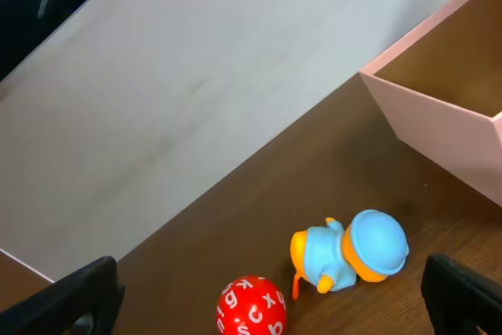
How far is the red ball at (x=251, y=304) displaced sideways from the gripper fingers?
left 1.9 cm
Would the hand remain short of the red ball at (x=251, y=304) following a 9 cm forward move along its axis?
yes
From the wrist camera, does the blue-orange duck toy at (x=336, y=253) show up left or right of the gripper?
right
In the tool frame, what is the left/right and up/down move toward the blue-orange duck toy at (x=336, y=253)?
right 5.4 cm / down 12.3 cm
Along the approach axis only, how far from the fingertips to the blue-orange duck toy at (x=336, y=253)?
14.2 cm
